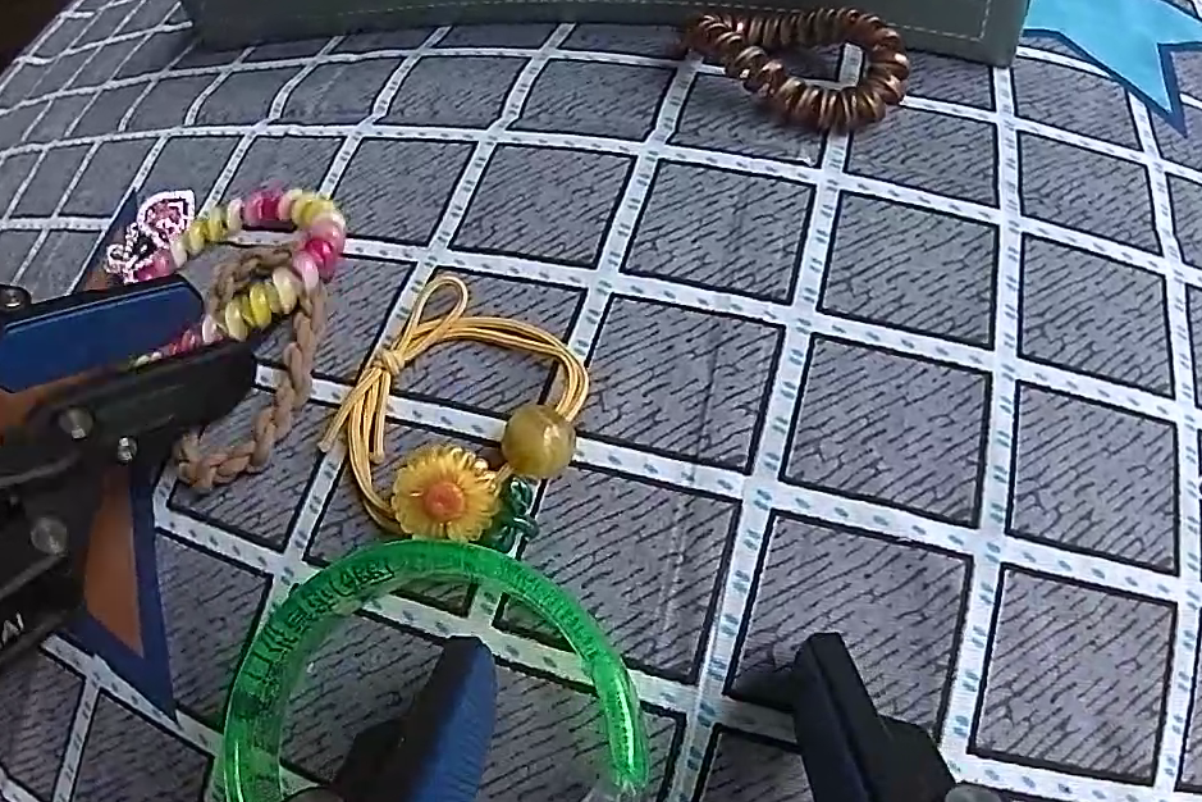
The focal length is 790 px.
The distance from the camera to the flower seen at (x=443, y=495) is 13.5 cm.
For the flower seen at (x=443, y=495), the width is 1.9 cm.
